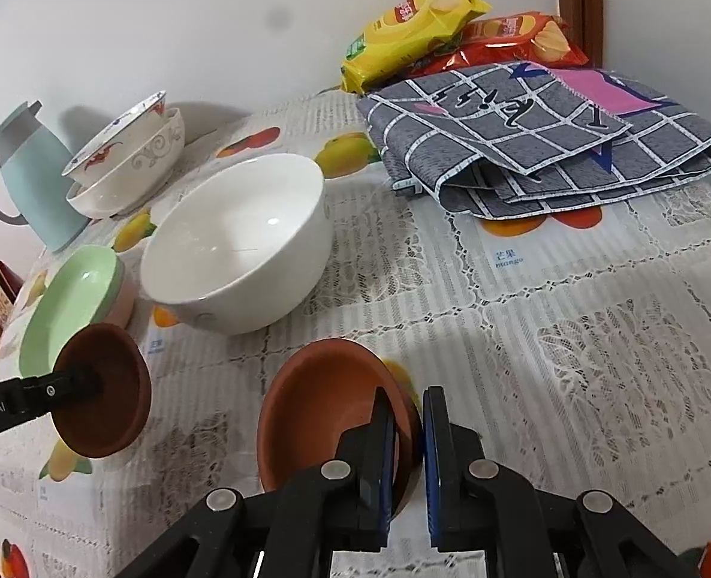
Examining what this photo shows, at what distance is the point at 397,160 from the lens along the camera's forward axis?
245 mm

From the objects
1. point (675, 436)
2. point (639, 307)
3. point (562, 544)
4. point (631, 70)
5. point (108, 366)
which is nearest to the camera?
point (562, 544)

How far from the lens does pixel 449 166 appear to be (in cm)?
18.0

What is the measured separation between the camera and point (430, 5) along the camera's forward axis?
0.301 meters

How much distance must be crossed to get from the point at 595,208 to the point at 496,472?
201 millimetres

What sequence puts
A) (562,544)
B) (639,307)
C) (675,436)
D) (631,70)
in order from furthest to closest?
(631,70), (639,307), (675,436), (562,544)

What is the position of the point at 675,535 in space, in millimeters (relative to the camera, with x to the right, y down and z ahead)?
(123, 99, 79)

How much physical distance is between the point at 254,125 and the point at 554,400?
18.54 inches

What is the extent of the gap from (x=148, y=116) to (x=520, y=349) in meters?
0.452

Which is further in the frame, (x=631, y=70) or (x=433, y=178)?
(x=631, y=70)

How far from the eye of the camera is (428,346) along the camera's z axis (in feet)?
0.583

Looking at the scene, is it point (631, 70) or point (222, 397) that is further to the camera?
point (631, 70)

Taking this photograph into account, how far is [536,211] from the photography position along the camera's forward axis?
0.195 metres

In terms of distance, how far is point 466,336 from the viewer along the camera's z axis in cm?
17.5

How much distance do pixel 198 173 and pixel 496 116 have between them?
1.067ft

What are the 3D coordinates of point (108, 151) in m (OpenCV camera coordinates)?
(-0.292, -0.158, 0.338)

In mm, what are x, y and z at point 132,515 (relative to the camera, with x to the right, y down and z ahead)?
(-137, 127, 157)

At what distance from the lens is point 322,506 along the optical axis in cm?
6.6

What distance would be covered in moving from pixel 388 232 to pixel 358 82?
0.242m

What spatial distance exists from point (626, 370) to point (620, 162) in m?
0.151

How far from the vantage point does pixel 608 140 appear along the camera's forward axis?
0.194 metres

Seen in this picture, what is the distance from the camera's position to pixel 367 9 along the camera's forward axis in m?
0.406

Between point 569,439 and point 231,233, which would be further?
point 231,233
